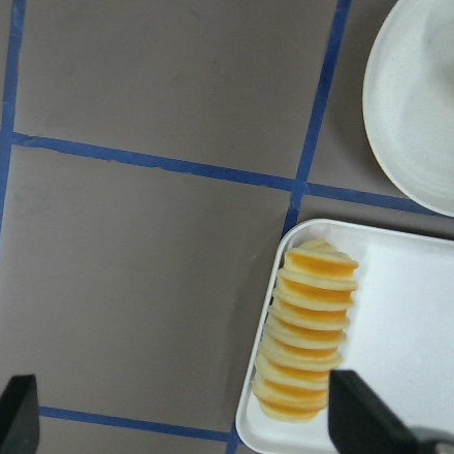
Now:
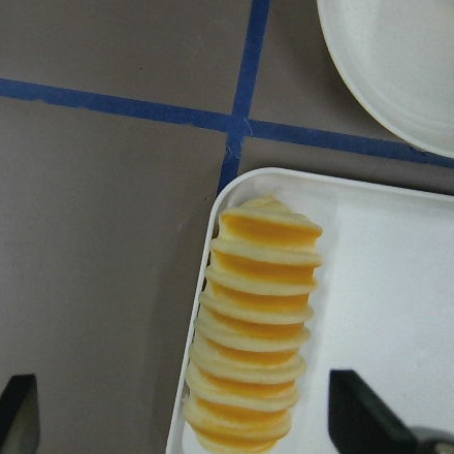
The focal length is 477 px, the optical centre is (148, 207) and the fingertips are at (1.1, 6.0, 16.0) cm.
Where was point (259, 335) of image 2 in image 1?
[313, 338]
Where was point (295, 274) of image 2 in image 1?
[339, 296]
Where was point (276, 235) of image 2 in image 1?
[327, 269]
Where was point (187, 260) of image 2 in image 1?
[257, 282]
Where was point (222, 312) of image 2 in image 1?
[287, 321]
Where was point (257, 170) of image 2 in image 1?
[313, 220]
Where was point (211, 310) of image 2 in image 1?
[278, 319]
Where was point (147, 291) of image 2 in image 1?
[227, 303]
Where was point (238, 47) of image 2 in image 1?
[302, 132]
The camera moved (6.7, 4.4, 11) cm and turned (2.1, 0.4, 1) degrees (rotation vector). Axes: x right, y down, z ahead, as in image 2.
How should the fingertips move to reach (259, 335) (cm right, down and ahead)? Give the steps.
Same point in image 1: (313, 338)
Lens distortion: small
Without the rotation = (313, 338) rotated by (-2.1, -0.4, -1) degrees = (313, 354)
Shift in x = 313 - 259 = 54 px
Pixels from centre = 313 - 148 = 165 px
Depth = (focal length * move right - pixels from centre * move ahead) / shift = (477 * 6.7 - 165 * 11) / 54 = (3195.9 - 1815) / 54 = 1380.9 / 54 = 25.6 cm
Right of the camera = (x - centre x) * depth / focal length = (259 - 148) * 25.6 / 477 = 6.0 cm
Down from the camera = (y - centre y) * depth / focal length = (335 - 207) * 25.6 / 477 = 6.9 cm
From the fingertips = (right, down, depth) - fingertips = (6.0, 6.9, 25.6) - (1.1, 6.0, 16.0) = (4.9, 0.9, 9.6) cm
Would the fingertips close on that exact spot? no
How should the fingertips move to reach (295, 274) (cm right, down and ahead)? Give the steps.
Same point in image 1: (339, 296)
Lens distortion: small
Without the rotation = (339, 296) rotated by (-2.1, -0.4, -1) degrees = (338, 311)
Shift in x = 338 - 295 = 43 px
Pixels from centre = 338 - 148 = 190 px
Depth = (focal length * move right - pixels from centre * move ahead) / shift = (477 * 6.7 - 190 * 11) / 43 = (3195.9 - 2090) / 43 = 1105.9 / 43 = 25.7 cm
Right of the camera = (x - centre x) * depth / focal length = (295 - 148) * 25.7 / 477 = 7.9 cm
Down from the camera = (y - centre y) * depth / focal length = (274 - 207) * 25.7 / 477 = 3.6 cm
From the fingertips = (right, down, depth) - fingertips = (7.9, 3.6, 25.7) - (1.1, 6.0, 16.0) = (6.8, -2.4, 9.7) cm
Would the fingertips close on that exact spot? no
